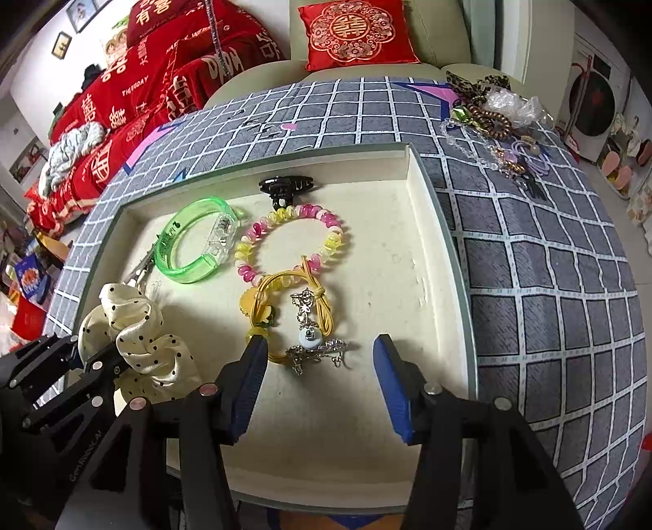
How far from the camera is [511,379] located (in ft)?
0.340

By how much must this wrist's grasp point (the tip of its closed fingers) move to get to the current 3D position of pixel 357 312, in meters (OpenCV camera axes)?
(0.020, -0.017, 0.010)

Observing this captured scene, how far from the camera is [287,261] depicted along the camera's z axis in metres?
0.162

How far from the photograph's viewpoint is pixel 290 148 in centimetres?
23.0

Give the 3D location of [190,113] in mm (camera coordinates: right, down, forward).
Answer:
(-265, -339, 383)

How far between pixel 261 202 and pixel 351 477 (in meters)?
0.200

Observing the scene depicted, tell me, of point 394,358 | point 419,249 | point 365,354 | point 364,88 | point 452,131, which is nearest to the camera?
point 394,358

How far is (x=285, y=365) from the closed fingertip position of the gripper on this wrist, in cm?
2.3

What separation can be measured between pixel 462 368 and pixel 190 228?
8.79 inches

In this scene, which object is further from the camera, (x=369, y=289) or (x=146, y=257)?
(x=146, y=257)

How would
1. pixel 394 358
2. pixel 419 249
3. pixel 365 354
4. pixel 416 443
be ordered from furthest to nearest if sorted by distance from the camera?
1. pixel 419 249
2. pixel 365 354
3. pixel 394 358
4. pixel 416 443

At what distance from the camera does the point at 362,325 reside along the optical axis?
136 millimetres

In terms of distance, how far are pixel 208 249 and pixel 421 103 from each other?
0.301 m

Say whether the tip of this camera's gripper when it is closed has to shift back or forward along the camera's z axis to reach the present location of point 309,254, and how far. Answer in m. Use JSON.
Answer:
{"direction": "forward", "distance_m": 0.032}

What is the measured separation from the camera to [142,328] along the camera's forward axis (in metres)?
0.103

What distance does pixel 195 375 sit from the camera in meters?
0.124

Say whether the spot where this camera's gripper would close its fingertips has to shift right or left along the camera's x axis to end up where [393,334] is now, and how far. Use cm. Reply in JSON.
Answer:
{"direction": "right", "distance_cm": 3.9}

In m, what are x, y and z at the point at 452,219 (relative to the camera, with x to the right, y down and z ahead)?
(0.095, -0.042, 0.158)

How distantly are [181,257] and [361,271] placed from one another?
5.62 inches

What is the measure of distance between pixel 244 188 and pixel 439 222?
153mm

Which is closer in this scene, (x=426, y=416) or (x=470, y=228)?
(x=426, y=416)

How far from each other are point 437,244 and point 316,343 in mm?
85

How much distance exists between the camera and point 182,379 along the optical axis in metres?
0.115

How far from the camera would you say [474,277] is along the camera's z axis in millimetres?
136

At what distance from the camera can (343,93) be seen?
281mm

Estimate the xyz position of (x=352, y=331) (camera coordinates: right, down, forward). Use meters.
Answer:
(0.018, 0.029, 0.135)

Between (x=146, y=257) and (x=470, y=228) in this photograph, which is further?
(x=146, y=257)
